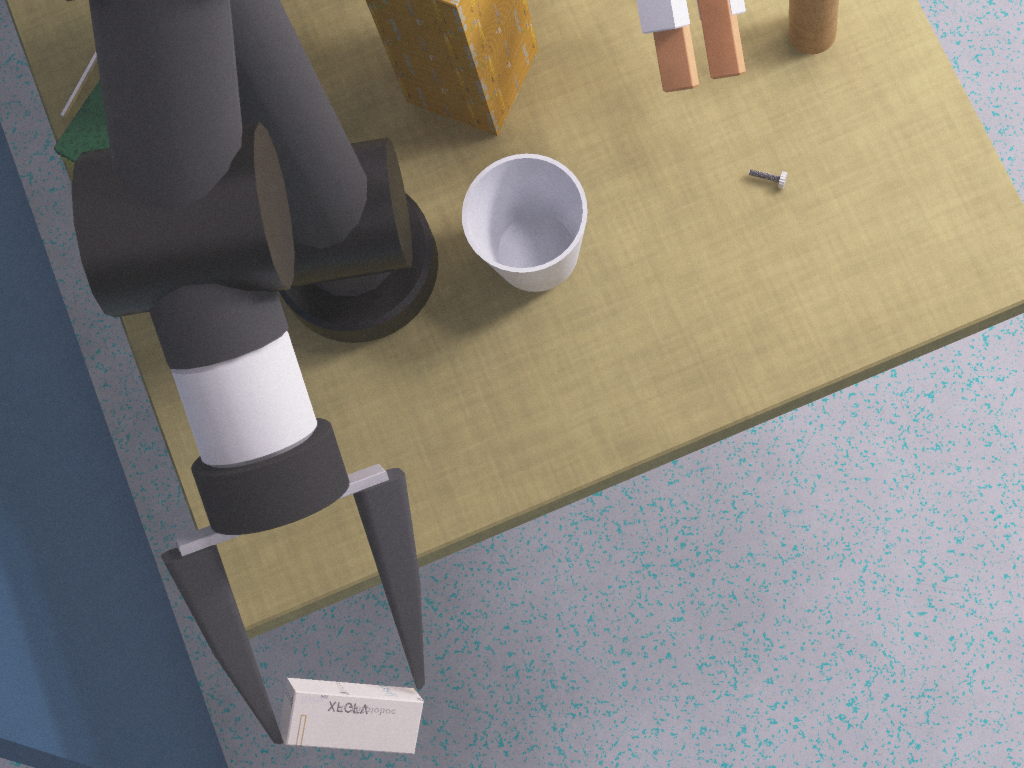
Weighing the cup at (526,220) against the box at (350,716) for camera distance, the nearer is the box.
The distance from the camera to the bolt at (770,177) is 1.4 m.
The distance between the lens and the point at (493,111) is 1.5 m.
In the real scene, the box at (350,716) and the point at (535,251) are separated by 0.4 m, point to point.
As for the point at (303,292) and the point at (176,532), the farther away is the point at (176,532).
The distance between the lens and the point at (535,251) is 1.5 m.
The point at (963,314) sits 1.4 m from the camera.
